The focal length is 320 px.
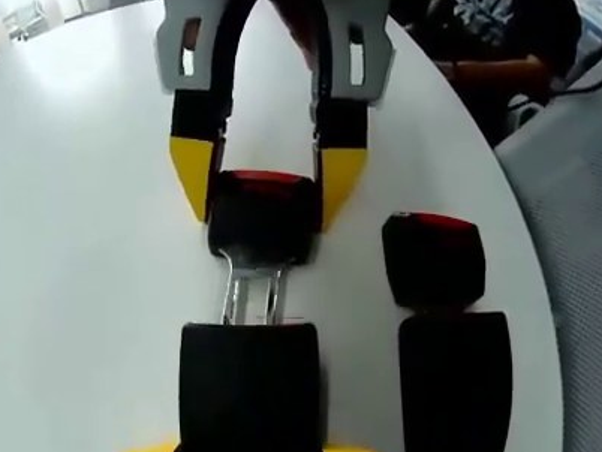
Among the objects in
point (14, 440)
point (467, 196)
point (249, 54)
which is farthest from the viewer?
point (249, 54)

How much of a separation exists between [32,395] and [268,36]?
385mm

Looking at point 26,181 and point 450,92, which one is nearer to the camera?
point 26,181

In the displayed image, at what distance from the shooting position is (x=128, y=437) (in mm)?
99

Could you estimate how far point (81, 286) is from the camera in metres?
0.135

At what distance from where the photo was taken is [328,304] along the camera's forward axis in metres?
0.147

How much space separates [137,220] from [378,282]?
0.134 metres

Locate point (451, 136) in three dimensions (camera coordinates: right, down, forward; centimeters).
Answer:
(13.0, -8.1, 24.5)

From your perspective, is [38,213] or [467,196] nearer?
[38,213]

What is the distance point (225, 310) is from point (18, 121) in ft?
1.001

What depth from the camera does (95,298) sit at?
13.3cm

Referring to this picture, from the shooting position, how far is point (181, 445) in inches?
3.18

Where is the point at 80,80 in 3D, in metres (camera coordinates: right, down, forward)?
(-0.222, -0.174, 0.258)

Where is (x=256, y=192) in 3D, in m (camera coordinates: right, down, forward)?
(-0.021, -0.017, 0.153)

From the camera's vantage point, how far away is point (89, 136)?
20.1 centimetres

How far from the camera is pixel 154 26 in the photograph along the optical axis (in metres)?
0.343

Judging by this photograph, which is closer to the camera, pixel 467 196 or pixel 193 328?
pixel 193 328

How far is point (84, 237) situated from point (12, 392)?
9.9 cm

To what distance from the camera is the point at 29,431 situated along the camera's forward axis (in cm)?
8.6

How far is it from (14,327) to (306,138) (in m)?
0.217

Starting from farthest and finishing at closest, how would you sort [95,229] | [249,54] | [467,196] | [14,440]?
[249,54] → [467,196] → [95,229] → [14,440]

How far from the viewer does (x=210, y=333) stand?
10.0cm

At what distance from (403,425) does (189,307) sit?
11.4cm
